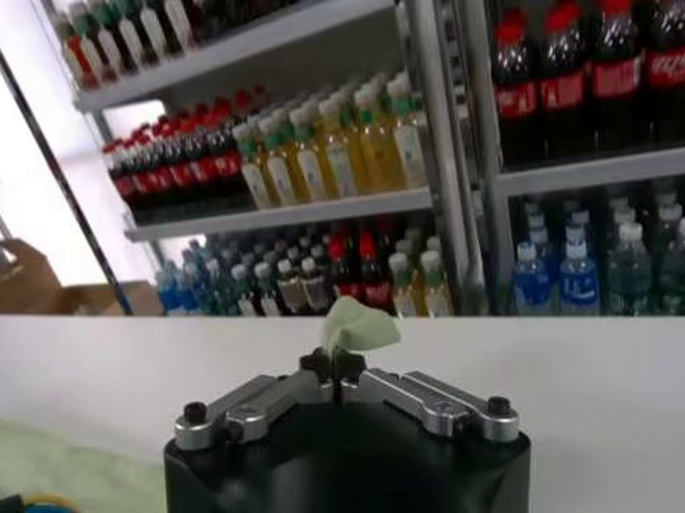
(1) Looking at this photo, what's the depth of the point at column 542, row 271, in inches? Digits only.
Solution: 33.5
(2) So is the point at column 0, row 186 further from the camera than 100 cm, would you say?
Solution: Yep.
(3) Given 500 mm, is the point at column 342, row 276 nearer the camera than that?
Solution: Nope.
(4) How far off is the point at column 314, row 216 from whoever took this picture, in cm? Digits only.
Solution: 97.8
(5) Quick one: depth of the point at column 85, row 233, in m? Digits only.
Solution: 1.179
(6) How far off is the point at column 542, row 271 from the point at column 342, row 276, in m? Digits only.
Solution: 0.405
